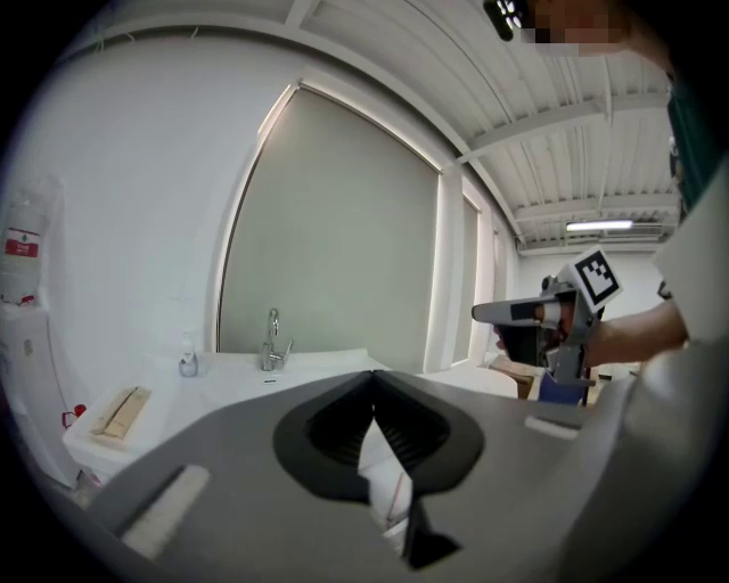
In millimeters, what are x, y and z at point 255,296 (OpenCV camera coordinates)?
(-531, 30, 737)

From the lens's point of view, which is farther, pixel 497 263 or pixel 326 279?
pixel 497 263

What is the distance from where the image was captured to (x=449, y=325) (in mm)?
1428

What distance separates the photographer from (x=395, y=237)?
1.235 meters

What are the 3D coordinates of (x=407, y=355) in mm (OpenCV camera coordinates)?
(328, 539, 1346)

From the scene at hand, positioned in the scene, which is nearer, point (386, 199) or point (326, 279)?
point (326, 279)

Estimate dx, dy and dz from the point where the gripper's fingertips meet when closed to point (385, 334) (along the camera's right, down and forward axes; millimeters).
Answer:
(123, 260, 1090)

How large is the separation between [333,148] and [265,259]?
83.2 cm

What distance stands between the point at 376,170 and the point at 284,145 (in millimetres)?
658

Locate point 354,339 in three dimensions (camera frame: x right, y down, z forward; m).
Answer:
(-0.078, 0.312, 1.056)

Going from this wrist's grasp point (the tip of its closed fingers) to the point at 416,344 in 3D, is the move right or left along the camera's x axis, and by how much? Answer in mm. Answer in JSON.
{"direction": "right", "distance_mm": 412}

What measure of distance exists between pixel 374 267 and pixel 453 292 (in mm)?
820

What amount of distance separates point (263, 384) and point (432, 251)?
5.071 feet

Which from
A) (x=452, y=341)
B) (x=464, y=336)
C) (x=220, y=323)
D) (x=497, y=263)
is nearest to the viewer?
(x=220, y=323)

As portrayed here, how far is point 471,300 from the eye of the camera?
2.031 meters

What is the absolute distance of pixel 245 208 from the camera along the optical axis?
2.254 ft

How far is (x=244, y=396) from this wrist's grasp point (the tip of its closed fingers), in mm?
608

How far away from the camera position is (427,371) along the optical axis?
146.6 centimetres

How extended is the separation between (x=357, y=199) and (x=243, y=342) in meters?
1.045

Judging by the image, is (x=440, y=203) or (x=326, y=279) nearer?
(x=326, y=279)

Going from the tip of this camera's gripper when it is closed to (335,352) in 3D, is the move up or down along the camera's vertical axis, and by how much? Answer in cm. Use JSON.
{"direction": "down", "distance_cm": 25.7}

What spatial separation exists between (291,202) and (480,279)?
2.372 m

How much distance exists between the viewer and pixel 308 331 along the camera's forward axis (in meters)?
0.888

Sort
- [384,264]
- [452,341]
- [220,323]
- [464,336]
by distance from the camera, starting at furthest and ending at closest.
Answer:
[464,336] > [452,341] > [384,264] > [220,323]

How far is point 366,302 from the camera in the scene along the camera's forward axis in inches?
43.25

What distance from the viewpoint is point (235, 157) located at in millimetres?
508

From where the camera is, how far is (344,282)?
1007 mm
